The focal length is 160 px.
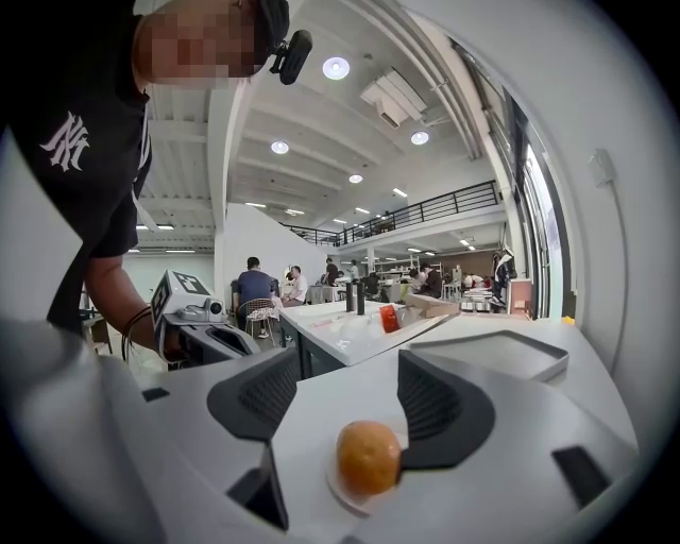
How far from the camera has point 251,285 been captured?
2.067 meters

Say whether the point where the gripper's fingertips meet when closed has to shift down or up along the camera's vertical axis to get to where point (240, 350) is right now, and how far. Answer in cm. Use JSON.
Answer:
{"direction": "down", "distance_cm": 4.5}

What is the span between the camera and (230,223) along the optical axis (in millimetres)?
3866

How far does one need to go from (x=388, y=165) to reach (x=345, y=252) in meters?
4.171

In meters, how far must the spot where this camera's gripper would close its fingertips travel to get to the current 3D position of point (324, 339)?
0.452

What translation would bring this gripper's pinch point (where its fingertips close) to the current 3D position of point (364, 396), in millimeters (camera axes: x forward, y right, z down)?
(161, 48, 194)

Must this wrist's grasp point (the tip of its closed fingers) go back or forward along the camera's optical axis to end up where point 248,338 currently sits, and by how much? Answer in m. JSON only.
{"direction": "forward", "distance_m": 0.088}

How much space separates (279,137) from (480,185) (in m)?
6.323

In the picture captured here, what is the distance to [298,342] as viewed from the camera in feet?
2.365

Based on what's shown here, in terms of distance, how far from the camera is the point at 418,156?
187.12 inches

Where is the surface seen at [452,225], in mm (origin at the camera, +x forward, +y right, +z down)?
(4500, 3481, -1482)

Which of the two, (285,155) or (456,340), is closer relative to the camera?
(456,340)

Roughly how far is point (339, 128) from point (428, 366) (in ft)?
18.729

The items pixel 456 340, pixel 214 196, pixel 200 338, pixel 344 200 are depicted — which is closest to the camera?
pixel 200 338

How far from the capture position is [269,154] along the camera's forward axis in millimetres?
4390

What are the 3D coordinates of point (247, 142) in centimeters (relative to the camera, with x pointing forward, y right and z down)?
(369.5, -300.0, -397.9)

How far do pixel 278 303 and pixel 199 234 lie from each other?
3.578 metres

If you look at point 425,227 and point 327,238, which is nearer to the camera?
point 425,227

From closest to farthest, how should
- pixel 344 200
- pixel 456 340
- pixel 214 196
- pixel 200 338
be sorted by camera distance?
pixel 200 338, pixel 456 340, pixel 214 196, pixel 344 200

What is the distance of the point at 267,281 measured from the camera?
2260 mm

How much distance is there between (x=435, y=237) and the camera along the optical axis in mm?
5370

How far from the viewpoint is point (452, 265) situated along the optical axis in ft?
18.566

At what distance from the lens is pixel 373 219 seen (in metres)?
6.601

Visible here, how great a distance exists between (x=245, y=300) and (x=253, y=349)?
223.1cm

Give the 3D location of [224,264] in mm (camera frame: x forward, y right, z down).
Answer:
(3648, -3149, -200)

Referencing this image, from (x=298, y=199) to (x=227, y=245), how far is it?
4.315 meters
